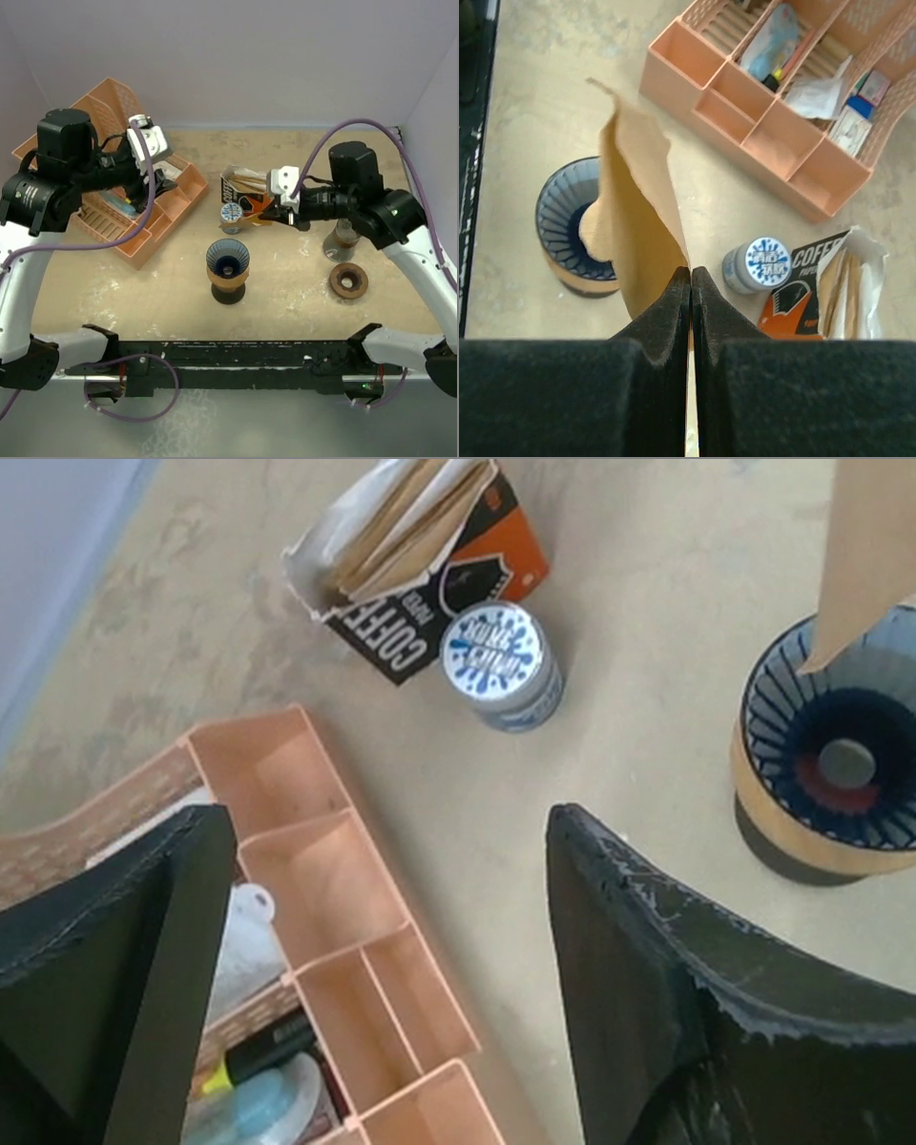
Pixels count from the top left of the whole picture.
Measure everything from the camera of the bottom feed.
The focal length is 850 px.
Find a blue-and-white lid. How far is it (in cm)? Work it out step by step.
Pixel: (501, 665)
Opposite edges: (446, 674), (535, 629)
Size in pixels = sqrt((535 - 446)**2 + (674 - 629)**2) = 100 px
True size ~ 5.9 cm
Distance from the camera = focal length * true size / size in pixels = 850 * 5.9 / 100 = 50.1 cm
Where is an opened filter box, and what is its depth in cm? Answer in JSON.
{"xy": [418, 555], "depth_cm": 48.8}
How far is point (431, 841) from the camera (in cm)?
55.2
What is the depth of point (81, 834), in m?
0.558
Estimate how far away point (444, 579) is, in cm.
51.9
